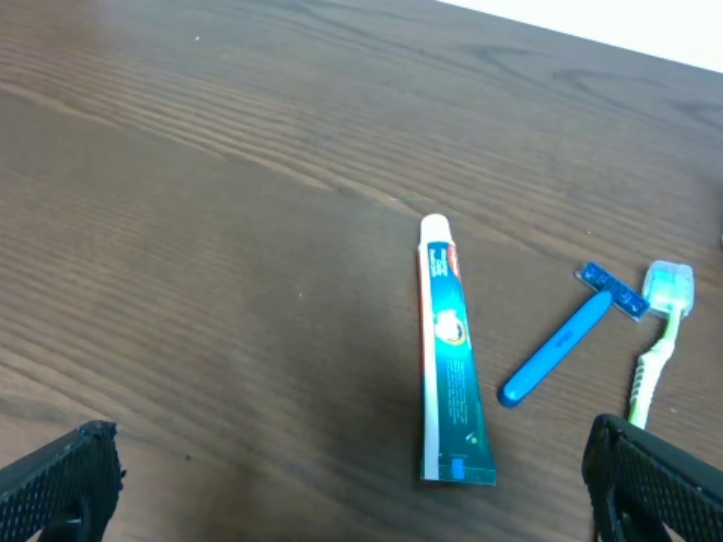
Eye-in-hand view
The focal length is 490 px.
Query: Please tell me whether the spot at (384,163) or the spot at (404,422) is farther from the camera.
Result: The spot at (384,163)
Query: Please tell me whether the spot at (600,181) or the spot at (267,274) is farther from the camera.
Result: The spot at (600,181)
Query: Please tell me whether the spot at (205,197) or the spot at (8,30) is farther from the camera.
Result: The spot at (8,30)
